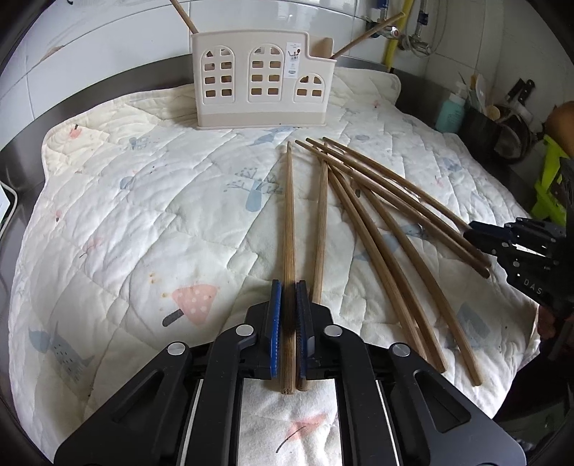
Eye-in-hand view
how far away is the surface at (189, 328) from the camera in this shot 0.104 metres.
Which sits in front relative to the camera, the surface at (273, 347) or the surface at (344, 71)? The surface at (273, 347).
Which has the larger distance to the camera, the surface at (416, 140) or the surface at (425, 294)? The surface at (416, 140).
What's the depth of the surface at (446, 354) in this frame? 0.100 metres.
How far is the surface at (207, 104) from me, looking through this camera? 0.249 metres.
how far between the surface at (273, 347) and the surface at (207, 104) 0.296 metres.
